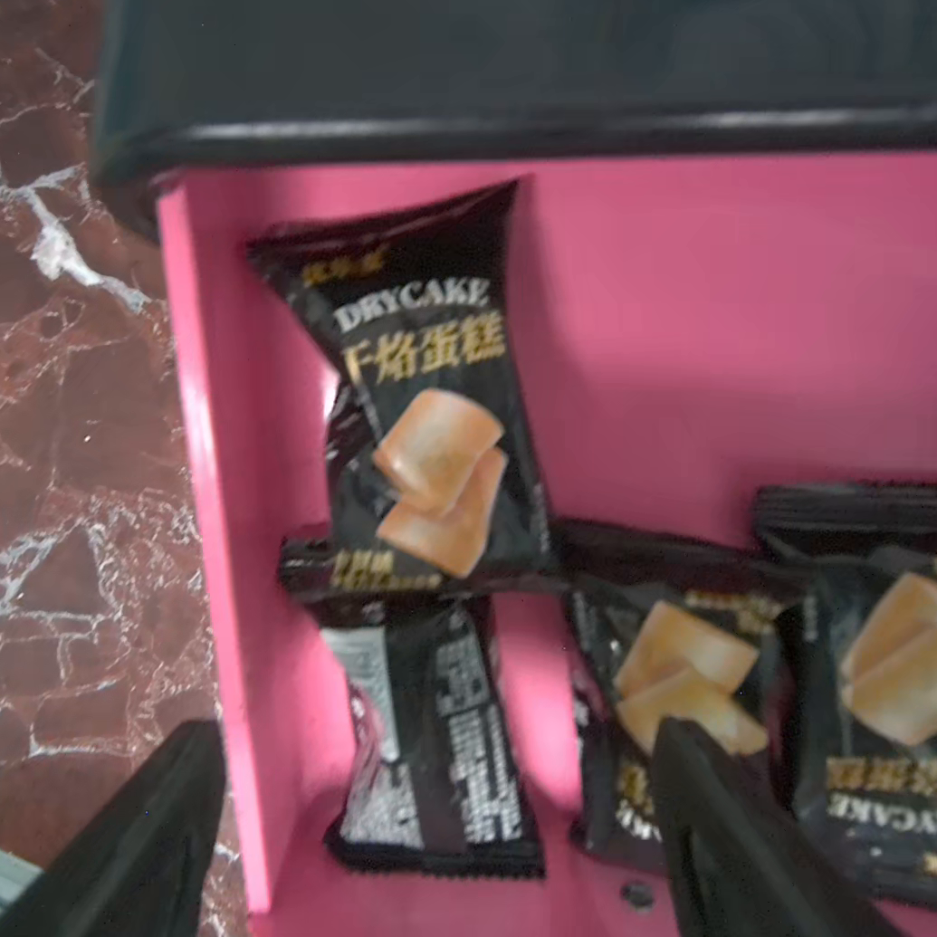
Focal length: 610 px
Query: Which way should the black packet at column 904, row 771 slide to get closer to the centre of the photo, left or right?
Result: Left.
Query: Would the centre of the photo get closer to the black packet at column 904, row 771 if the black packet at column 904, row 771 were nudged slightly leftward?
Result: Yes.
